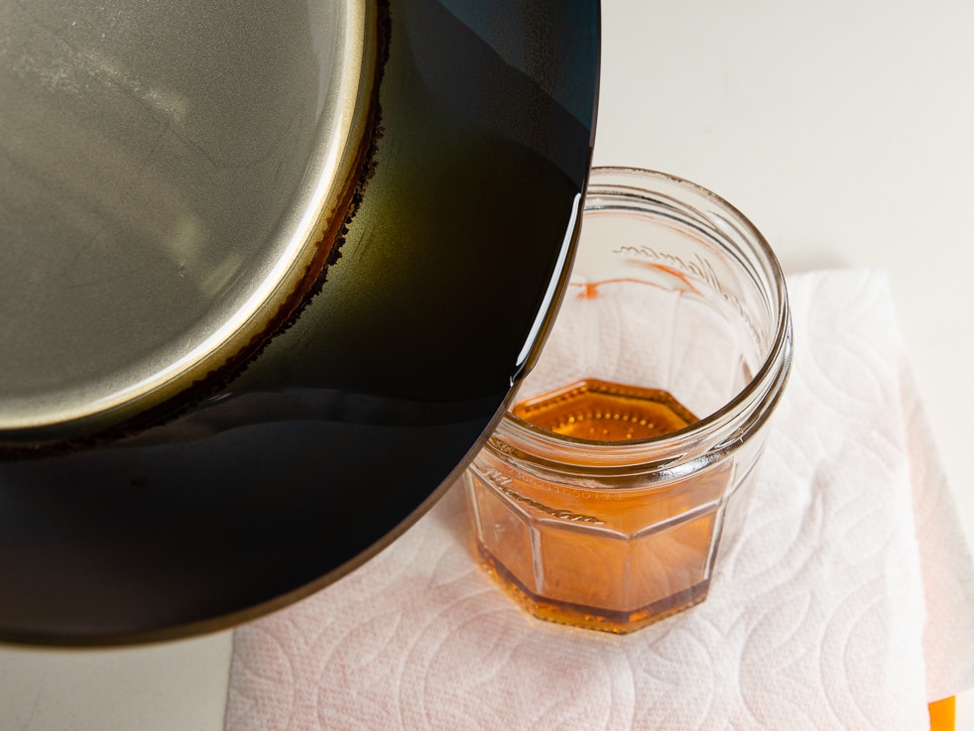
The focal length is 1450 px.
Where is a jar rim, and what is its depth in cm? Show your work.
Location: (750, 389)
Edge pixels: (629, 451), (733, 206)
Span in the image = √((733 − 629)² + (451 − 206)²) = 266 px
Physical span ≈ 6.3 cm
Distance = focal length × physical span / span in the image = 1450 × 6.3 / 266 = 34.3 cm
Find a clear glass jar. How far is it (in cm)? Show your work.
Location: (638, 411)
Edge pixels: (570, 621), (706, 192)
Span in the image = √((706 − 570)² + (621 − 192)²) = 450 px
Physical span ≈ 11.8 cm
Distance = focal length × physical span / span in the image = 1450 × 11.8 / 450 = 38.0 cm
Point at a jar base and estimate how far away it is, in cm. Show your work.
Location: (589, 613)
Edge pixels: (484, 567), (706, 598)
Span in the image = √((706 − 484)² + (598 − 567)²) = 224 px
Physical span ≈ 6.0 cm
Distance = focal length × physical span / span in the image = 1450 × 6.0 / 224 = 38.8 cm
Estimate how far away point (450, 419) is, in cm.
28.1
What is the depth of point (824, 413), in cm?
41.3
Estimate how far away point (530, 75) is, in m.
0.29
